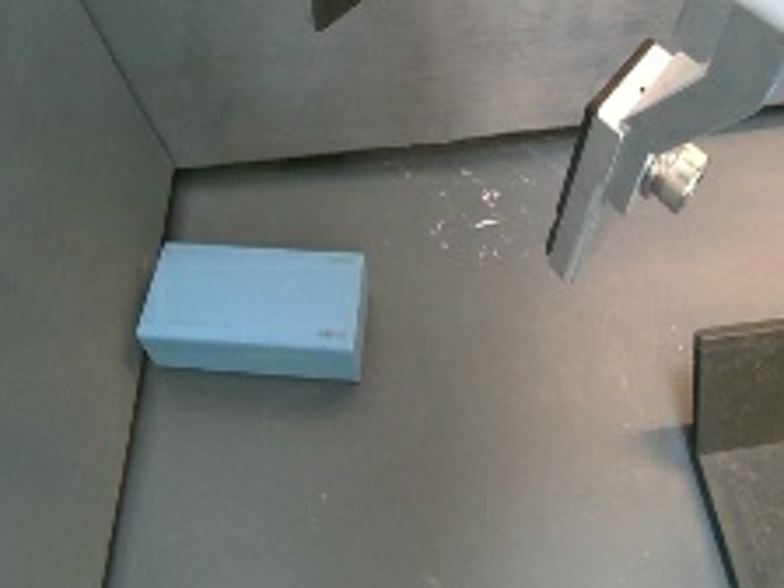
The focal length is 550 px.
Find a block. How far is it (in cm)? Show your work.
Position in the image: (218, 309)
Opposite edges: (150, 303), (363, 317)
Span in pixels = √((363 − 150)² + (317 − 303)²) = 213 px
Real span ≈ 10.0 cm
Depth = focal length × real span ÷ span in pixels = 550 × 10.0 ÷ 213 = 25.8 cm
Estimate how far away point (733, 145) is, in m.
0.33
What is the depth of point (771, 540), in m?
0.22
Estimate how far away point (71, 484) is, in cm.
21.9
